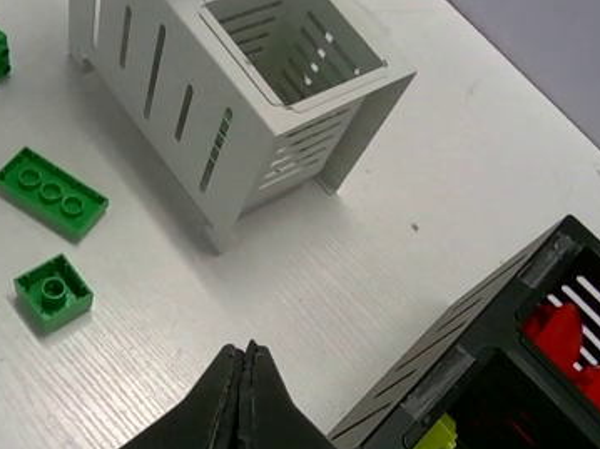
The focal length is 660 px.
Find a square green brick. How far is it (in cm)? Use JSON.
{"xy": [55, 294], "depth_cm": 38.4}
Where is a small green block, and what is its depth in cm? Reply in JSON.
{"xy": [32, 182], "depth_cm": 40.3}
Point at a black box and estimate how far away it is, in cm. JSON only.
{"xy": [527, 413], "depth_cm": 31.5}
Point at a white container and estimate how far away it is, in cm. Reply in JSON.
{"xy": [251, 70], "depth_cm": 33.1}
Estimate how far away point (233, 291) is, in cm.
42.5
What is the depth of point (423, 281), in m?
0.469
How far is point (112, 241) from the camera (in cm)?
41.6
